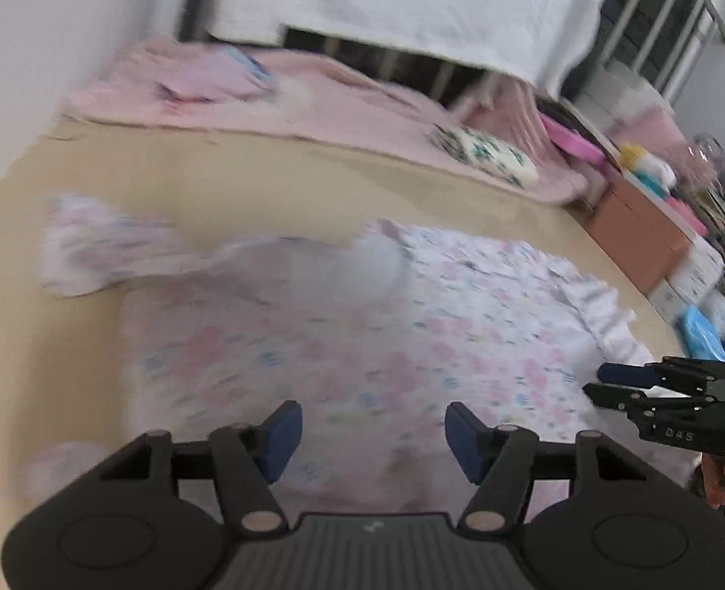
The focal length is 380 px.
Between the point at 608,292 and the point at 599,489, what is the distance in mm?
418

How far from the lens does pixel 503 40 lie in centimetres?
58.0

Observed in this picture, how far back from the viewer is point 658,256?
46.8 cm

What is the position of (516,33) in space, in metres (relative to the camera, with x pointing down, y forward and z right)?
(-0.525, 0.572, 0.297)

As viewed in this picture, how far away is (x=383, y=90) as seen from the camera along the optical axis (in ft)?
2.20

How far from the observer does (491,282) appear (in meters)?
0.33

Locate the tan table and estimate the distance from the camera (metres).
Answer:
(180, 189), 0.290 metres

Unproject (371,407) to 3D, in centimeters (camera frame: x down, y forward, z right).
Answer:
(5.9, 19.3, 0.5)

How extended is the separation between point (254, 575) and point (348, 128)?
526 mm

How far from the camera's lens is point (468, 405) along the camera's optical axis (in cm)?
21.5

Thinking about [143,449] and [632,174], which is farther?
[632,174]

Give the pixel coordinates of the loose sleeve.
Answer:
(99, 252)

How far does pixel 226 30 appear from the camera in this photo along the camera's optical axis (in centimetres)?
50.1

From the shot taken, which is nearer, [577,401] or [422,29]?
[577,401]

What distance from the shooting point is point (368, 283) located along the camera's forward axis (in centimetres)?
27.3

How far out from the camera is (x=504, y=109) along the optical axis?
0.69m

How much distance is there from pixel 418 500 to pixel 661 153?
2.476 ft

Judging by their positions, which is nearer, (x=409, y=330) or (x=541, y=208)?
(x=409, y=330)

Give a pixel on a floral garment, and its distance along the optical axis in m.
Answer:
(375,349), 0.227 m

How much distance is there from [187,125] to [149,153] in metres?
0.08
